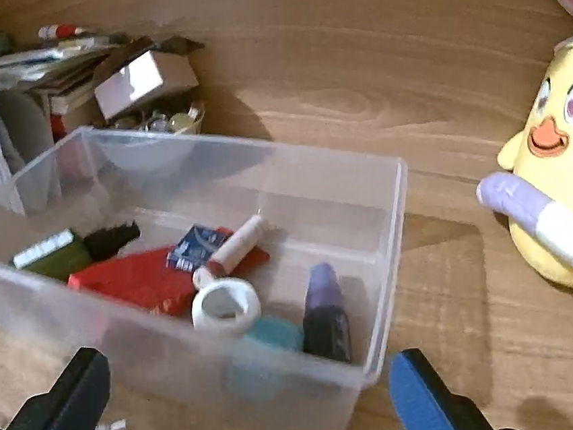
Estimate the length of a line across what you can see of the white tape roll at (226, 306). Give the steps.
Real size: about 3.7 cm
Endpoints: (193, 304), (260, 309)
Size in pixels = sqrt((260 - 193)^2 + (309 - 304)^2) = 67 px
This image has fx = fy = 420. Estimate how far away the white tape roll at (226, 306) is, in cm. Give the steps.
Distance = focal length * real size / size in pixels = 420 * 3.7 / 67 = 23.2 cm
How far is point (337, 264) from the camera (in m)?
0.284
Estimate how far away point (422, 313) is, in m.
0.243
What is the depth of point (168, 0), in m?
0.348
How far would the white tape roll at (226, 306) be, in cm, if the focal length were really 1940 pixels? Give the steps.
Distance = focal length * real size / size in pixels = 1940 * 3.7 / 67 = 107.1 cm
